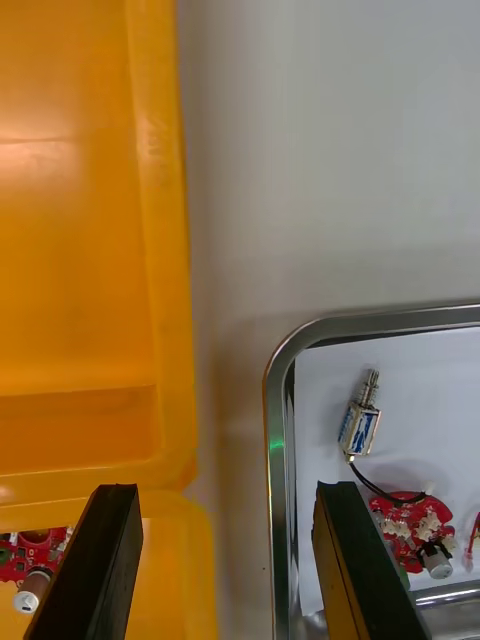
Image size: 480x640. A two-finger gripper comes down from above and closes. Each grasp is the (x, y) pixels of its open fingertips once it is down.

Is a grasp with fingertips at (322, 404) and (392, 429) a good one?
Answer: Yes

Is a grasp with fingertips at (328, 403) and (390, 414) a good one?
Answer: Yes

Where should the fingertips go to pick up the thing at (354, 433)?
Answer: [[329, 412], [384, 423]]

